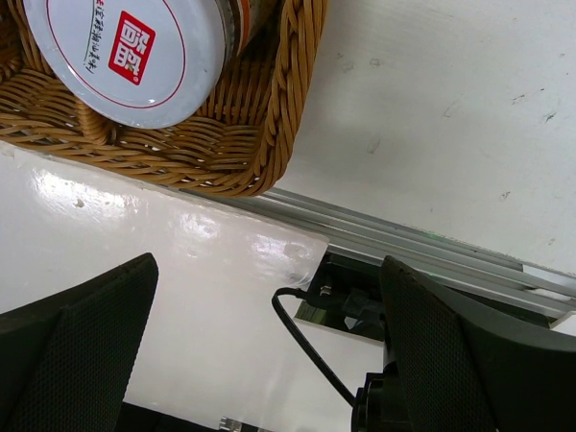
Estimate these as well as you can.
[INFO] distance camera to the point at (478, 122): 8.5 in
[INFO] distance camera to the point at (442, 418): 3.5 in
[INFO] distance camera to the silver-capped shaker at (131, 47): 4.5 in
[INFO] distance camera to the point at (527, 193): 9.5 in
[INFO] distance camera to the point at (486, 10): 7.0 in
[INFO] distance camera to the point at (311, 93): 8.8 in
